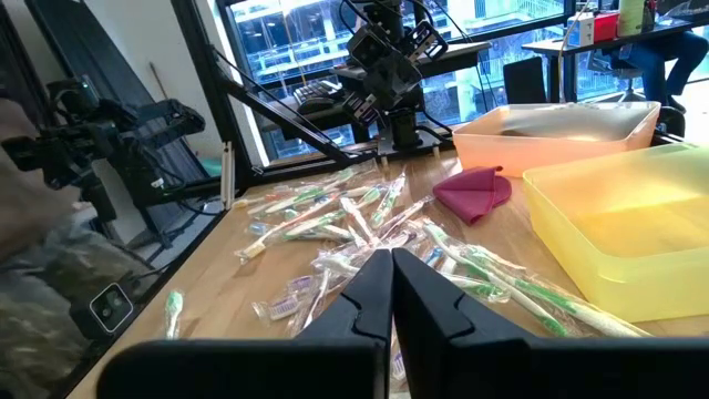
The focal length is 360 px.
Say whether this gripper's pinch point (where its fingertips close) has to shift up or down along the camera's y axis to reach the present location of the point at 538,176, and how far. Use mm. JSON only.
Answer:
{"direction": "up", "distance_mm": 44}

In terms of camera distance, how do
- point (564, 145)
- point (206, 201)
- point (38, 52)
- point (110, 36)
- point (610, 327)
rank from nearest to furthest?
point (610, 327) → point (564, 145) → point (206, 201) → point (38, 52) → point (110, 36)

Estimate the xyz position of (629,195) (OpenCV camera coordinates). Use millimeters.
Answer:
(305, -4, 405)

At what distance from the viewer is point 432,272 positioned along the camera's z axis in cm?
8.4

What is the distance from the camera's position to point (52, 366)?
35.9 cm

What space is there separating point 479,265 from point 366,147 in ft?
1.655

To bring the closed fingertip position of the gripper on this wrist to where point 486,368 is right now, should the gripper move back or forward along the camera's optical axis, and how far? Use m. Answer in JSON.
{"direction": "back", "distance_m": 0.065}

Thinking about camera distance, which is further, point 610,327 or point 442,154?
point 442,154

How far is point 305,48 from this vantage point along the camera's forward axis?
3679 millimetres

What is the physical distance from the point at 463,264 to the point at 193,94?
10.660 feet

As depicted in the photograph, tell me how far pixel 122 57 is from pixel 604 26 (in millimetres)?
3420

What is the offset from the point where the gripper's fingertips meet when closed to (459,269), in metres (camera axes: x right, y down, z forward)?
(0.089, 0.054, 0.256)

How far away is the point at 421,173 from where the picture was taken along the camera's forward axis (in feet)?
2.127

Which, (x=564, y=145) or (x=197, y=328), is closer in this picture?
(x=197, y=328)

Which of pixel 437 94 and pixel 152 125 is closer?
pixel 152 125

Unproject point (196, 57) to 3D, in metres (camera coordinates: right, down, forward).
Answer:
(-0.314, -0.269, 0.674)

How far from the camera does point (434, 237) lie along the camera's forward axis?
395 millimetres

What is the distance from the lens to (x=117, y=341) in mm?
384

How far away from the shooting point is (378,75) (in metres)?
0.543

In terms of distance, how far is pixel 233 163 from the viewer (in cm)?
74.3

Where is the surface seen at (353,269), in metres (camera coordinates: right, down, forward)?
(-0.009, 0.075, 0.381)

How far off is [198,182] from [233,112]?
0.217 metres

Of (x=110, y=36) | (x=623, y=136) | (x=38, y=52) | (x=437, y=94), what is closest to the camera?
(x=623, y=136)

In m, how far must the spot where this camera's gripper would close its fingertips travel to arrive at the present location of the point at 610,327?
0.239

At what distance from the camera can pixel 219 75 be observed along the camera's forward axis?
691 mm

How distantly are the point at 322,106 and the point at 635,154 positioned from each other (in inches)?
34.40

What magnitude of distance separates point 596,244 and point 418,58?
384 millimetres
